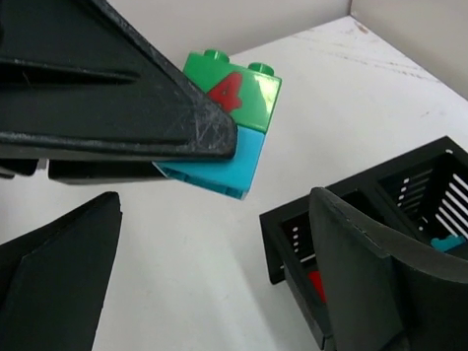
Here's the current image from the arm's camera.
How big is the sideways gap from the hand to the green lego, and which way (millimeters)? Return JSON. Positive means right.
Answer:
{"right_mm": 11}
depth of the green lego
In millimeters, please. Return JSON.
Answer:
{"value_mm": 124}
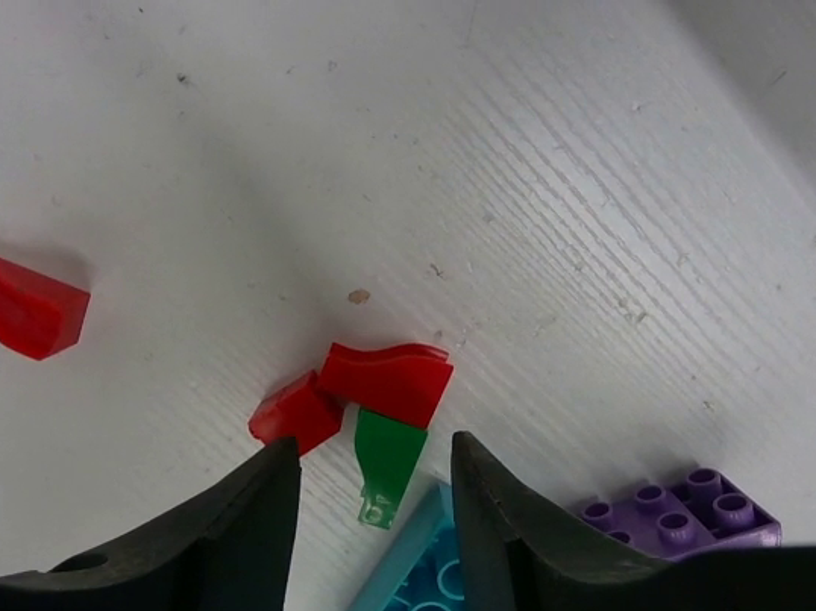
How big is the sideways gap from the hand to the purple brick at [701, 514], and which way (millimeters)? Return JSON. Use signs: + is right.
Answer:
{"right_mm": 91}
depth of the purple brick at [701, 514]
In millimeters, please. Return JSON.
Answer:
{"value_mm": 167}
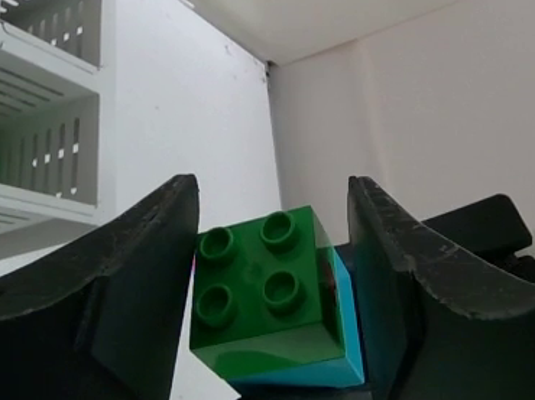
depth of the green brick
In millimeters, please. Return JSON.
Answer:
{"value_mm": 122}
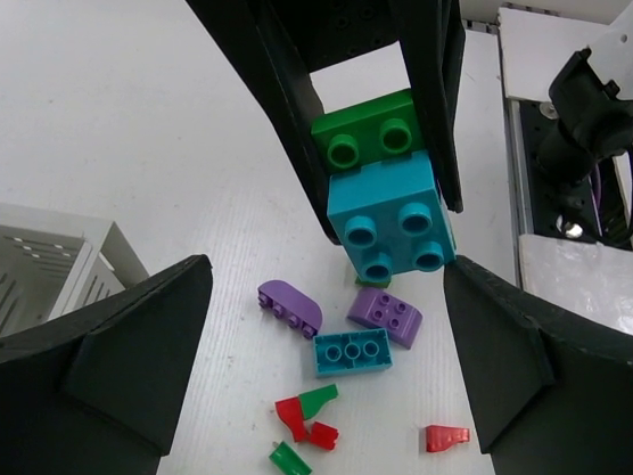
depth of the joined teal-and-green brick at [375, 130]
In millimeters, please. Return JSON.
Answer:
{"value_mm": 130}
